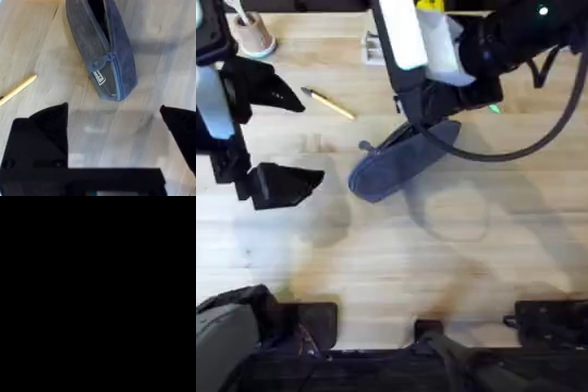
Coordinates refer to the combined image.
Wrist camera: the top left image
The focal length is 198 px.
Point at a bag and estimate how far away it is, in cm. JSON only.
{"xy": [106, 51], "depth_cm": 30.3}
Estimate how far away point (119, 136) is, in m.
0.37
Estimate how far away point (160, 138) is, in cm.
35.6
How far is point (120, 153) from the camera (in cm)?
36.2
